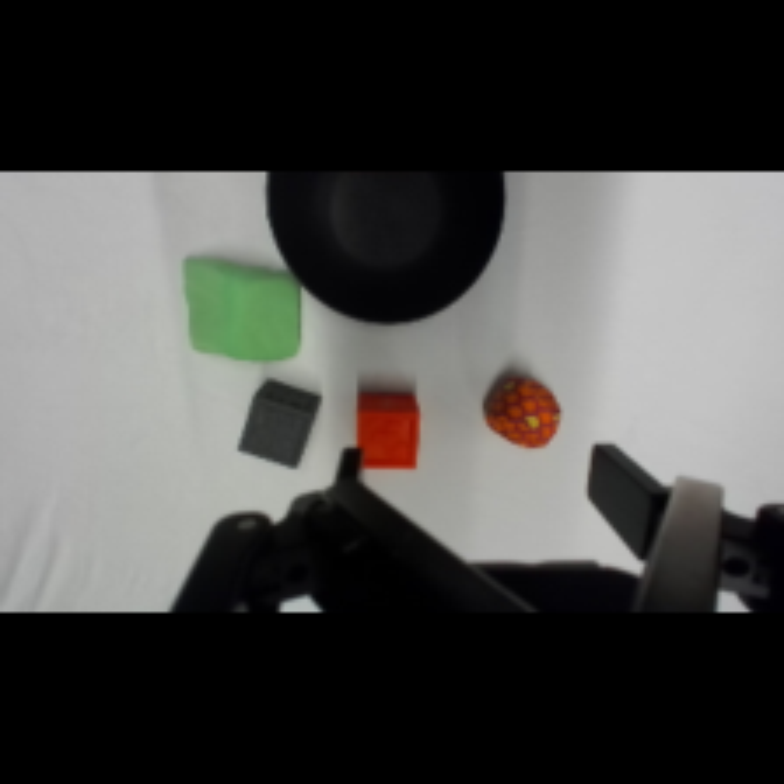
Question: Drag the green block seen at (243, 306) horizontally toward the nearest side edge of the frame. Which of its sides is at the front, right or left?
Answer: Left.

Question: If a sideways scanning beam hits the green block seen at (243, 306) after the red ball seen at (523, 407), is it travelling toward the right or left?
Answer: Left.

Question: With y measured downward from the top of the image, whose center has the higher y number, the green block seen at (243, 306) or the red cube seen at (390, 428)?
Answer: The red cube.

Question: If a visual-servo error is the red cube seen at (390, 428)'s pixel position minus the red ball seen at (523, 407)'s, does the x part of that error point right or left?
Answer: Left.

